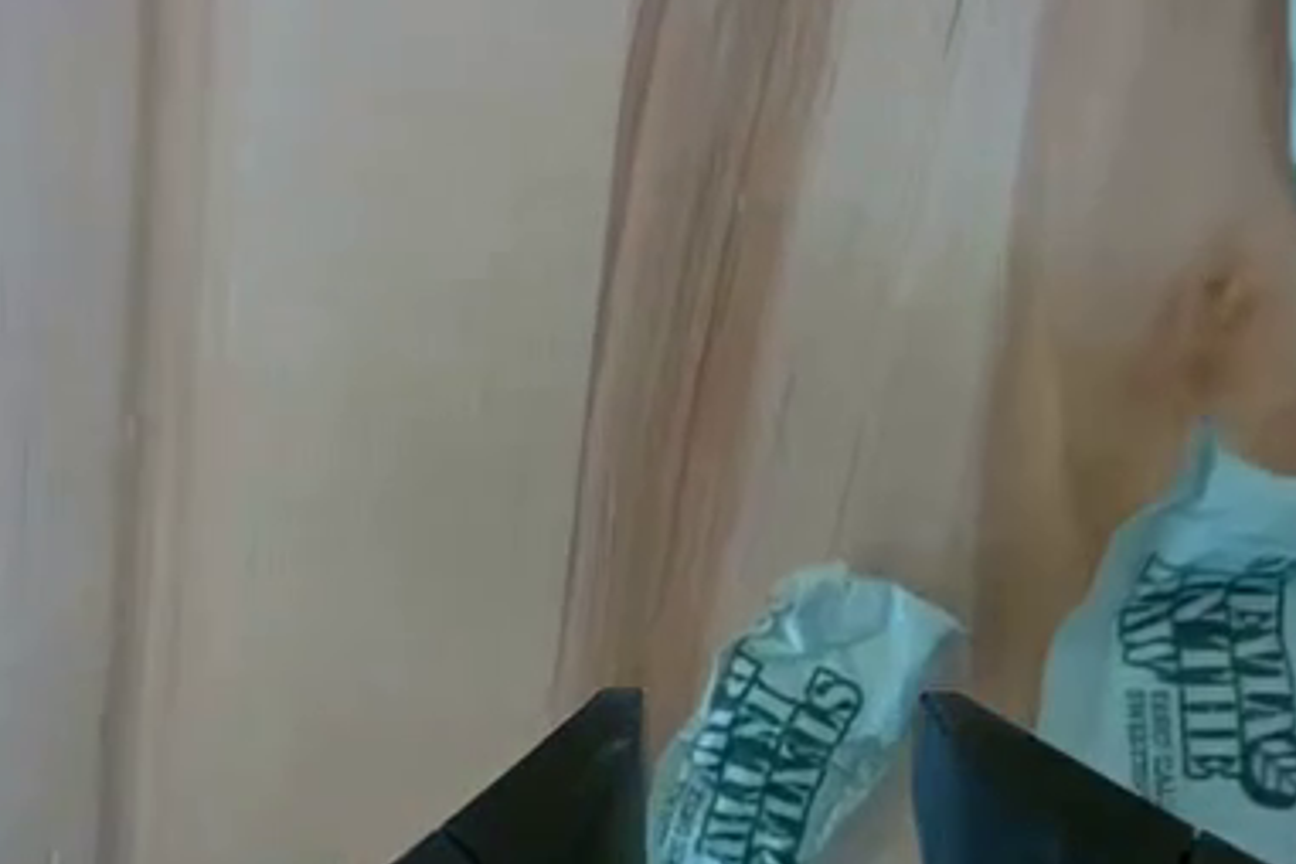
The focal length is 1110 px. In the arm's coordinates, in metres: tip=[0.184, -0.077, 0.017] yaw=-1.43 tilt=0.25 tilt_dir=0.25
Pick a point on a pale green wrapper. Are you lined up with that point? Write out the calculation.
Pale green wrapper: pixel (784, 746)
Going straight down, the gripper lands at: (776, 704)
Error right in the image ≈ 0.000 m
Error up in the image ≈ -0.004 m
Image right, in the arm's axes = (cos(yaw), sin(yaw)) = (cos(-1.43), sin(-1.43)) = (0.140, -0.990)
Image up, in the arm's axes = (-sin(yaw), cos(yaw)) = (0.990, 0.140)
Move = error right × image right + error up × image up = 0.000 × (0.140, -0.990) + (-0.004) × (0.990, 0.140) = (-0.004, -0.001) m
Goal = tip + move = (0.184, -0.077) + (-0.004, -0.001) = (0.180, -0.078) m
Length of the move = √((-0.004)² + (-0.001)²) = 0.004 m
Lined up (within 0.02 m)? 0.004 < 0.02, so yes
